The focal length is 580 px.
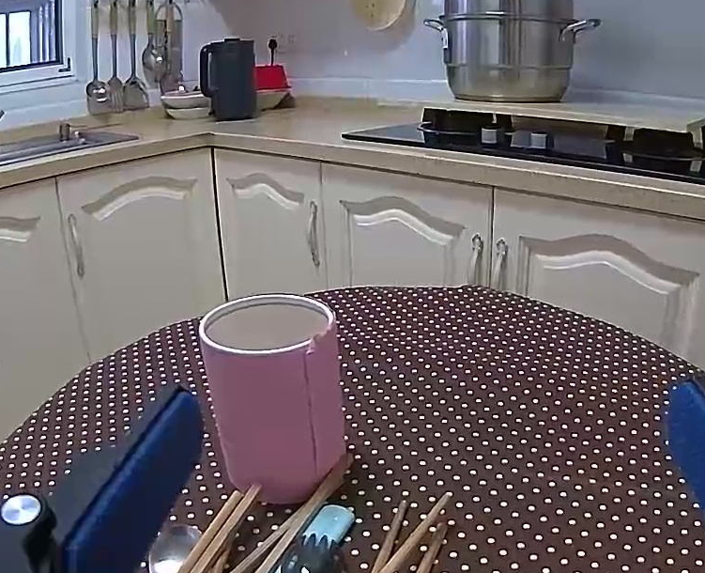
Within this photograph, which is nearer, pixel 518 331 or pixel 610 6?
pixel 518 331

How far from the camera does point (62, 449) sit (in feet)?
1.26

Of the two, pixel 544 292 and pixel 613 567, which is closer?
pixel 613 567

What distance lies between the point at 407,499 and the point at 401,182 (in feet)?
2.54

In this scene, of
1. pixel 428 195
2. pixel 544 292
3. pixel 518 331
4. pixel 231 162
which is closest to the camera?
pixel 518 331

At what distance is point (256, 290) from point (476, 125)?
68.8 cm

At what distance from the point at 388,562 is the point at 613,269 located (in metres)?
0.67

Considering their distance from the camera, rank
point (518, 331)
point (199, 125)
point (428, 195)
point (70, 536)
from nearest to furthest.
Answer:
point (70, 536), point (518, 331), point (428, 195), point (199, 125)

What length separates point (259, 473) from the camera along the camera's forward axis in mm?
336

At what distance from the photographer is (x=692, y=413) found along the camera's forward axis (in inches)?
3.70

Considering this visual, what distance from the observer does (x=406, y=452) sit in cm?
38.6

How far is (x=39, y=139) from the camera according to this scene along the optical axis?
146.0cm

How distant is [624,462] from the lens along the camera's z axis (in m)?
0.35

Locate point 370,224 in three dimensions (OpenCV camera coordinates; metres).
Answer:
(0.034, -0.121, 1.122)

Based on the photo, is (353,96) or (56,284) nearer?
(56,284)

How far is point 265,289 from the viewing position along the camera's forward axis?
4.697 feet

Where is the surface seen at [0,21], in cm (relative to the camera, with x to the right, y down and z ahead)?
(-117.1, -79.2, 146.6)

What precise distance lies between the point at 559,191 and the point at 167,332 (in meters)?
0.59

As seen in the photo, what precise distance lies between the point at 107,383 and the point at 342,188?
2.485 feet

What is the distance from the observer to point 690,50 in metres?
1.07

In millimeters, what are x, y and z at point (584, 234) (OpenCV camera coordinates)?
(350, -76, 824)

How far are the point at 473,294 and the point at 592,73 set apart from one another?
3.076 ft

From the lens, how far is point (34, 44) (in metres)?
1.58
